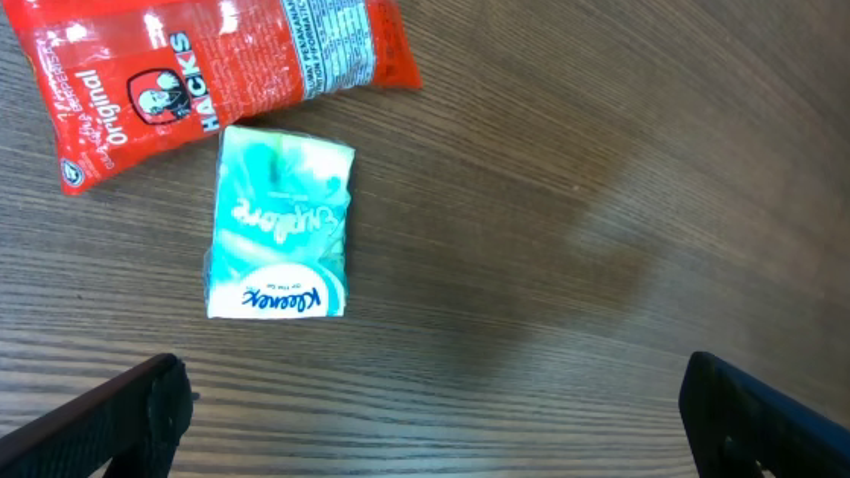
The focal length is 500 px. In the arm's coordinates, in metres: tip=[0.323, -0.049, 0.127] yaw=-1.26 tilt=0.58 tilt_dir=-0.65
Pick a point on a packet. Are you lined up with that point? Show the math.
Packet: pixel (274, 277)
Spot straight below the gripper: (298, 256)
Gap right in the picture: about -0.010 m
Gap up in the picture: about -0.007 m
Picture right, in the arm's axes = (cos(yaw), sin(yaw)) = (cos(-1.26), sin(-1.26)) = (0.306, -0.952)
Picture up, in the arm's axes = (-sin(yaw), cos(yaw)) = (0.952, 0.306)
Move = gap right * picture right + gap up * picture up = -0.010 * (0.306, -0.952) + (-0.007) * (0.952, 0.306) = (-0.010, 0.007) m
Goal = tip + move = (0.323, -0.049) + (-0.010, 0.007) = (0.313, -0.042) m
Length of the move = sqrt((-0.010)^2 + 0.007^2) = 0.012 m
Lined up (within 0.02 m)? 0.012 < 0.02, so yes
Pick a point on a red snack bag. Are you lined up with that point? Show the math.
Red snack bag: pixel (189, 28)
Spot straight below the gripper: (298, 256)
Gap right in the picture: about -0.034 m
Gap up in the picture: about 0.080 m
Picture right, in the arm's axes = (cos(yaw), sin(yaw)) = (cos(-1.26), sin(-1.26)) = (0.306, -0.952)
Picture up, in the arm's axes = (-sin(yaw), cos(yaw)) = (0.952, 0.306)
Move = gap right * picture right + gap up * picture up = -0.034 * (0.306, -0.952) + 0.080 * (0.952, 0.306) = (0.066, 0.057) m
Goal = tip + move = (0.323, -0.049) + (0.066, 0.057) = (0.389, 0.008) m
Length of the move = sqrt(0.066^2 + 0.057^2) = 0.087 m
Lined up (within 0.02 m)? 0.087 >= 0.02, so no
